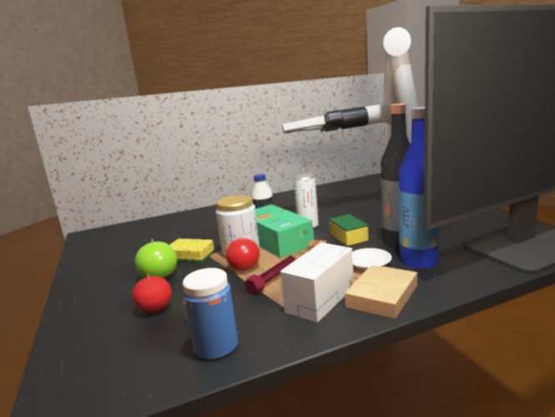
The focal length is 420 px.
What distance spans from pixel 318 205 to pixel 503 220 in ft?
1.63

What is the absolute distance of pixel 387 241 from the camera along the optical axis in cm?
91.1

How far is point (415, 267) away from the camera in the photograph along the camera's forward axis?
2.648ft

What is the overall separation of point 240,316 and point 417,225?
0.36 metres

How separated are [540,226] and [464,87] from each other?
44.4cm

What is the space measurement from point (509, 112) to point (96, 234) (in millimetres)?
1049

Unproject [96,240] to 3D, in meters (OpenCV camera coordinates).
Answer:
(-0.475, 0.084, 1.148)

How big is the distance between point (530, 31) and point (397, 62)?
0.989 ft

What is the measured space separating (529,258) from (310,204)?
19.32 inches

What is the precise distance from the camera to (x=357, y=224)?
94.8 centimetres

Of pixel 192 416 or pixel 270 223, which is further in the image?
pixel 270 223

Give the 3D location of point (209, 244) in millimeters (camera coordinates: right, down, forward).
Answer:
(-152, 81, 963)

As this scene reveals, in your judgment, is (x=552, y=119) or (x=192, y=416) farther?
(x=552, y=119)

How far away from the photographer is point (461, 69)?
25.56 inches

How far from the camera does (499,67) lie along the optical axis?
0.68m

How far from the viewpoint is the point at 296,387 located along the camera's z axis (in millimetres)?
1579

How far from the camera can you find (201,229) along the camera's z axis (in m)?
1.14

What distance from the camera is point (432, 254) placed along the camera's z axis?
79.6cm

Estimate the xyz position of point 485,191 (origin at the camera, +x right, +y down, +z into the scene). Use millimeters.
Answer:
(376, -31, 741)

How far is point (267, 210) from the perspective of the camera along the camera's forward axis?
1.04 meters
